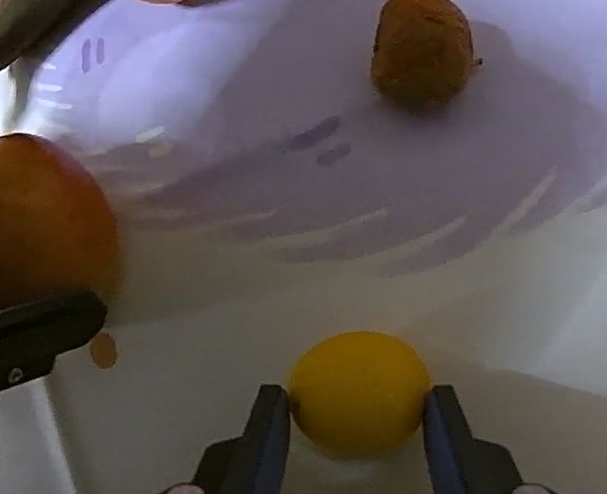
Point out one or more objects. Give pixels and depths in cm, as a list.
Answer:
- small yellow-orange citrus (358,392): 11.6 cm

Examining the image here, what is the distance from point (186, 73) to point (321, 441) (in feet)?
0.422

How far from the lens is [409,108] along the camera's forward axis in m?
0.147

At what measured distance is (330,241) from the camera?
0.490 ft

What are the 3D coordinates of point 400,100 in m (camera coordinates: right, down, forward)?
(0.026, -0.041, 0.137)

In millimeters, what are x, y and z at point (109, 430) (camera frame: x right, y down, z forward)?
(-70, 64, 166)

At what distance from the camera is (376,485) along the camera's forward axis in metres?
0.138

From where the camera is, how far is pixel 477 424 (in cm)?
13.1

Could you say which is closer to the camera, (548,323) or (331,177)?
(548,323)

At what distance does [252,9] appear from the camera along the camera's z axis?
6.60 inches

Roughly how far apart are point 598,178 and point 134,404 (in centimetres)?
16.3

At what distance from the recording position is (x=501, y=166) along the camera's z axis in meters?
0.137

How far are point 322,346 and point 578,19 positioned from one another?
4.99 inches

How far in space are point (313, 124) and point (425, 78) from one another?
1.58 inches

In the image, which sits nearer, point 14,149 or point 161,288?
point 14,149

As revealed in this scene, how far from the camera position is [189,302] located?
16.1 cm

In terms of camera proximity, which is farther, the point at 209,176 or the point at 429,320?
the point at 209,176

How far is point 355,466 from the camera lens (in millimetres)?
140
